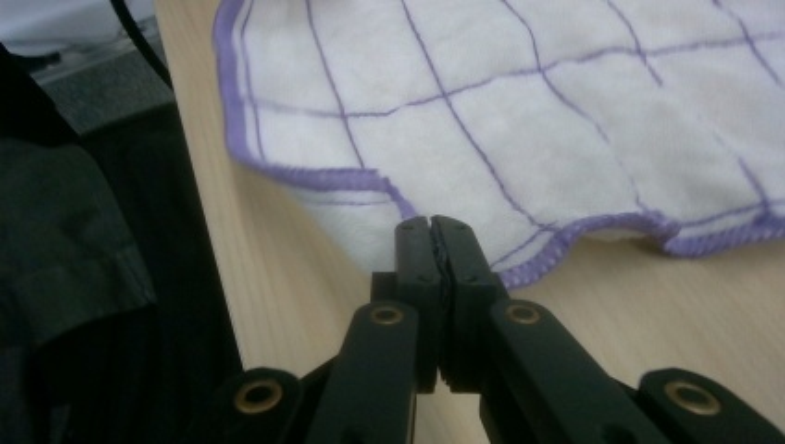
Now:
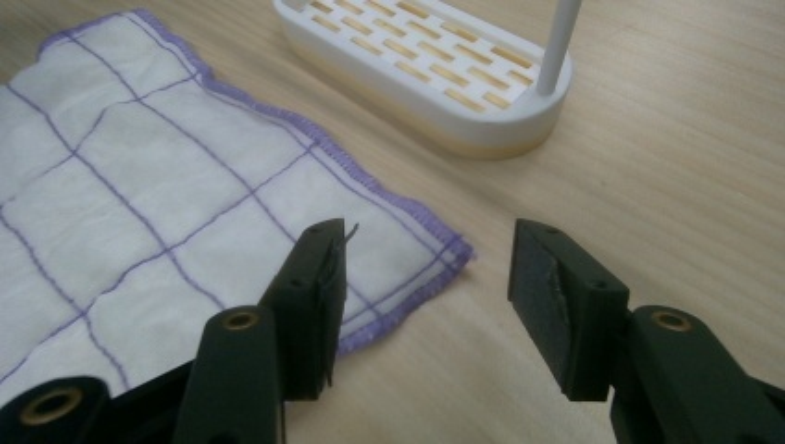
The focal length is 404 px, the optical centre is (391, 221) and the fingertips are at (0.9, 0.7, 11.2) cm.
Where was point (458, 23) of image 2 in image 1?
out of view
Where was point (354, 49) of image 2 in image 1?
out of view
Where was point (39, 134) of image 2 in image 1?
out of view
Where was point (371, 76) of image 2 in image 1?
out of view
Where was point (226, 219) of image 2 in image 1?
[712, 54]
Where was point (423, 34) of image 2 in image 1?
out of view
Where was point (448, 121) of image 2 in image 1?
out of view
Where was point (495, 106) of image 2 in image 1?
out of view
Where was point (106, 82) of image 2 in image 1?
out of view
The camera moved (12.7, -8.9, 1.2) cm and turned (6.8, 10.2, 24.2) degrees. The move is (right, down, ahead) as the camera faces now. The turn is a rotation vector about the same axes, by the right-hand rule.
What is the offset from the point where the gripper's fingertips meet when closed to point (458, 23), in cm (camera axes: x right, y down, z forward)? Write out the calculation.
Match in image 1: out of view, so can't triangulate
Depth ~ 20.5 cm
Right of the camera ~ 3.4 cm
Down from the camera ~ -10.2 cm
From the fingertips = (right, down, depth) - fingertips = (3.4, -10.2, 20.5) - (0.9, 0.7, 11.2) = (2.5, -10.9, 9.3) cm
Is that point where the fingertips would close? no
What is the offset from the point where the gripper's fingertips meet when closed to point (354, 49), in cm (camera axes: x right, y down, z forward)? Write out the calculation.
Match in image 1: out of view, so can't triangulate
Depth ~ 18.7 cm
Right of the camera = (x - centre x) * depth / focal length = (354 - 391) * 18.7 / 404 = -1.7 cm
Down from the camera = (y - centre y) * depth / focal length = (49 - 221) * 18.7 / 404 = -8.0 cm
From the fingertips = (right, down, depth) - fingertips = (-1.7, -8.0, 18.7) - (0.9, 0.7, 11.2) = (-2.6, -8.7, 7.5) cm
Is that point where the fingertips would close? no
